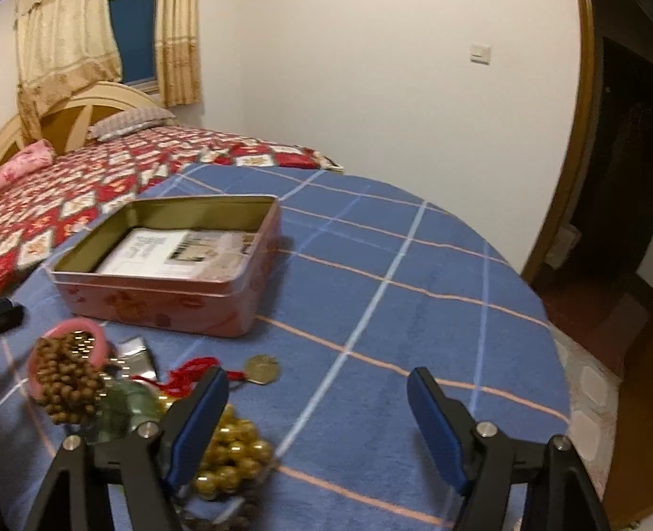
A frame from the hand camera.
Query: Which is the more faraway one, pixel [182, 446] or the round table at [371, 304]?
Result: round table at [371, 304]
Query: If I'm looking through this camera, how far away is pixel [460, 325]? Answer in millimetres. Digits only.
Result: 207
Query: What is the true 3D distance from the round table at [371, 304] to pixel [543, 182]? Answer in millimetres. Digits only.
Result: 1175
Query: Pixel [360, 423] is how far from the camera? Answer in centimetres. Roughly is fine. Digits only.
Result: 14
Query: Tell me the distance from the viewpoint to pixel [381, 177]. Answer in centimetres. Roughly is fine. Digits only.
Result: 158
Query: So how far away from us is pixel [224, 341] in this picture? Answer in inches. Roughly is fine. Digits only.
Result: 8
